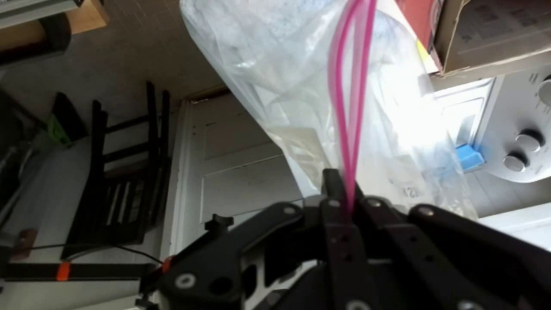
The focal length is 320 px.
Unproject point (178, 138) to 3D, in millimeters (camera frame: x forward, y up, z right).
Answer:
(1530, 85, -479)

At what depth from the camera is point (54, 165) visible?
1.787 meters

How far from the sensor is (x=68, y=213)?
154.0 centimetres

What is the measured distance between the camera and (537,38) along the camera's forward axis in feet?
1.260

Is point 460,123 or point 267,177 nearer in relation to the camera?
point 460,123

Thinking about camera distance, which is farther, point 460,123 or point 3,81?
point 3,81

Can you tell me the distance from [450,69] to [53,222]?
5.873ft

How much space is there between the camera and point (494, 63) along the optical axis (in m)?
0.381

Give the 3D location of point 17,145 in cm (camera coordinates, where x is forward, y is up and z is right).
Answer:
(165.5, 5.8, -136.2)

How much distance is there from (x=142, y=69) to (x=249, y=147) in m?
0.688

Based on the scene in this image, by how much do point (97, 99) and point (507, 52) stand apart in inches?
71.01

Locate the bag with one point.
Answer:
[276,64]

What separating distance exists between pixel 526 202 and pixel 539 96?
1.711ft

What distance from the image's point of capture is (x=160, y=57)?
1.539 meters

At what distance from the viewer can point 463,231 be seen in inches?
4.23

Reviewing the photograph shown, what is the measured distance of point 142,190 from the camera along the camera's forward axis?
1.370 meters

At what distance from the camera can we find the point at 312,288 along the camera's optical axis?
85mm

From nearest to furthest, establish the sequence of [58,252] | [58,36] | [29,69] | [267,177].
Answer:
1. [58,36]
2. [267,177]
3. [58,252]
4. [29,69]
